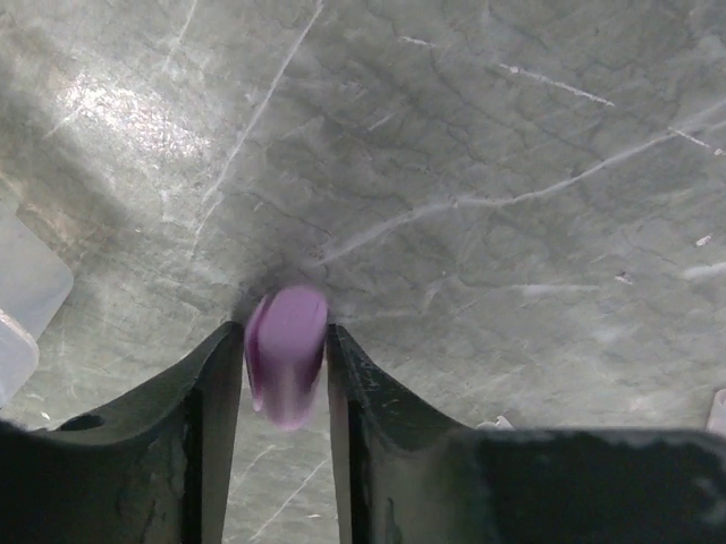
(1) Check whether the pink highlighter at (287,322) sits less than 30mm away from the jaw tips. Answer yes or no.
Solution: yes
